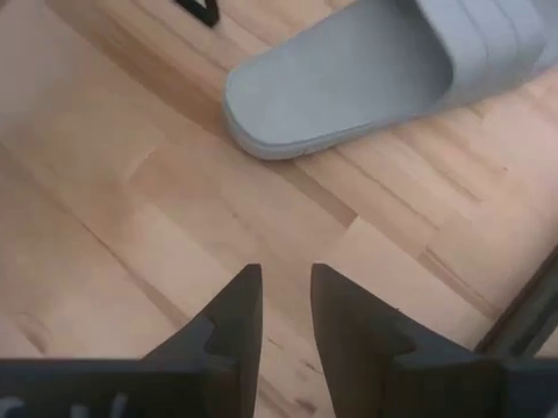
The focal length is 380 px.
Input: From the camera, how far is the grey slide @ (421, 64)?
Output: 25.6 centimeters
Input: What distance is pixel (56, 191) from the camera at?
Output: 28.6 centimeters
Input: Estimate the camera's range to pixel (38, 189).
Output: 28.7 centimeters
